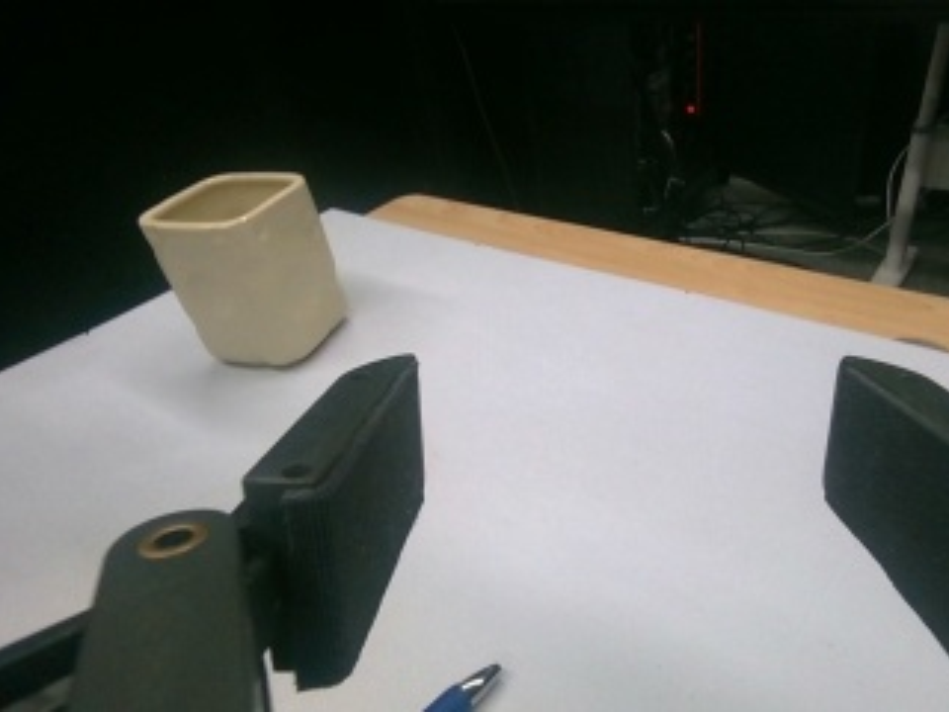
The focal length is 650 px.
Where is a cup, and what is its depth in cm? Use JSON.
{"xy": [244, 268], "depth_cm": 38.8}
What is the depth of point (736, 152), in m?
2.098
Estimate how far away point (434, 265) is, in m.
0.549
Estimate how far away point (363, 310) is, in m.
0.499
